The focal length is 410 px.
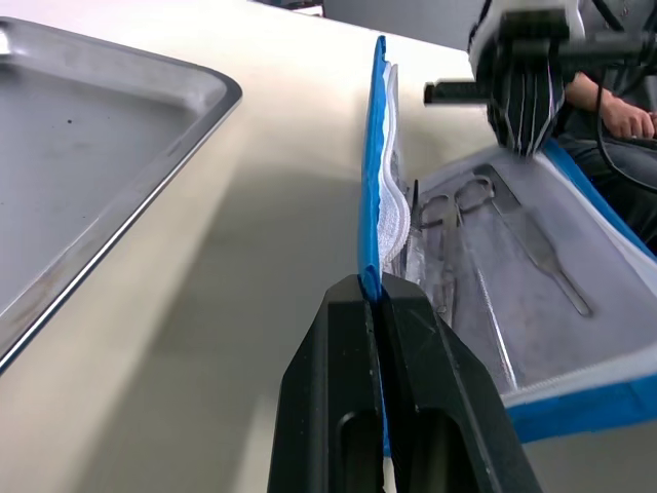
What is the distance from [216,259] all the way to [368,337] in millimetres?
122

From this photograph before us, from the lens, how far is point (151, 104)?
29.2 cm

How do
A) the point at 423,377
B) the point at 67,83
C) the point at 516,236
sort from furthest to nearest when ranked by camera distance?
the point at 67,83, the point at 516,236, the point at 423,377

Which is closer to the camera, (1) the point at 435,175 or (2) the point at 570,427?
(2) the point at 570,427

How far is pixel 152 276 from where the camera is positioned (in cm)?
16.3

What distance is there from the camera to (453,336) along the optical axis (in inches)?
2.80

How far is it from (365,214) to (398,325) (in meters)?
0.04

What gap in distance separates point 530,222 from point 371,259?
0.11m

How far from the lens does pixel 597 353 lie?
116mm

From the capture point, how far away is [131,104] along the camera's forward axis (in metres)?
0.29

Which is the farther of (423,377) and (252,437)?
(252,437)

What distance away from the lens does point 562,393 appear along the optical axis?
0.11 m

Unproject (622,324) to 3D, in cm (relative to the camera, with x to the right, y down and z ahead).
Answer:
(8.7, 2.3, 11.8)

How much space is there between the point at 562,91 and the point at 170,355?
221 mm

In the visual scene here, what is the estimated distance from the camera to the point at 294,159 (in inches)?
10.38

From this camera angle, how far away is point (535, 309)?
0.453 ft

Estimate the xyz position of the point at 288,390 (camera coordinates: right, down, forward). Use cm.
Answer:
(-0.7, 2.3, 6.6)

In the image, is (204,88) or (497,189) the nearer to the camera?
(497,189)

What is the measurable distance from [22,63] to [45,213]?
0.20m

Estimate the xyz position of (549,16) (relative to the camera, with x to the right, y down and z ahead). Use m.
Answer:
(0.117, -0.122, 0.211)

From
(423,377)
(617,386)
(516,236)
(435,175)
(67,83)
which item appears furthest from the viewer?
(67,83)

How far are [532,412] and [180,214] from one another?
6.61 inches

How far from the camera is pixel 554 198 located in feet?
0.57
